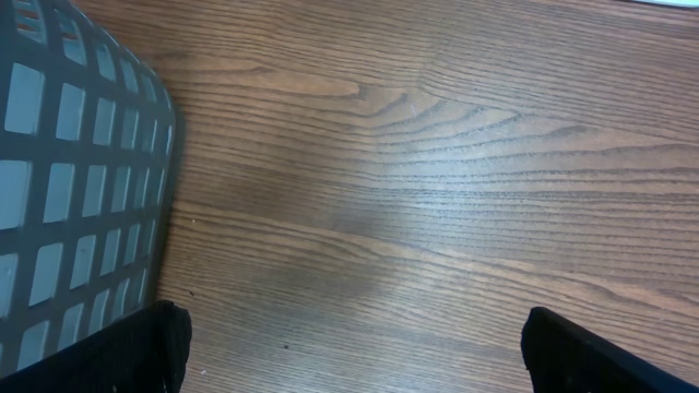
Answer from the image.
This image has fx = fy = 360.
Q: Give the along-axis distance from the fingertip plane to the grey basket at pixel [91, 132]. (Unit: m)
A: 0.091
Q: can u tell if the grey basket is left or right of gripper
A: left
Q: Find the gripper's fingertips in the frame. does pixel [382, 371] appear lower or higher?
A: lower
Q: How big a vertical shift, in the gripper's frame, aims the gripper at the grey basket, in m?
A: up: 0.027
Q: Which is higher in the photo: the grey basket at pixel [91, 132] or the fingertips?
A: the grey basket at pixel [91, 132]
